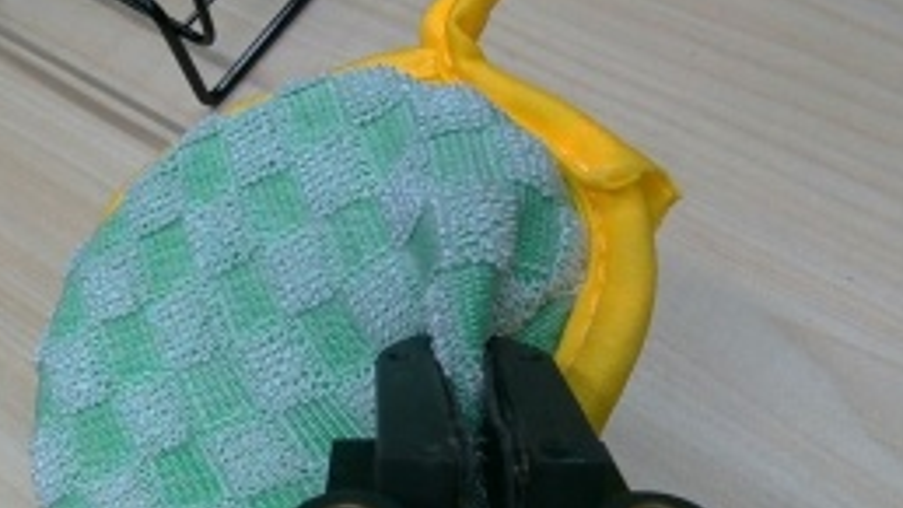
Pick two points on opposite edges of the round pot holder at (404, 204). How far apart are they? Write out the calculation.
Physical size ≈ 12.1 cm
Edges: (40, 490), (610, 134)
Size in pixels = √((610 − 40)² + (490 − 134)²) = 672 px
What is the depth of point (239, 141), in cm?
14.4
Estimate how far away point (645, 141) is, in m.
0.22
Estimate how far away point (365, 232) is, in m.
0.12
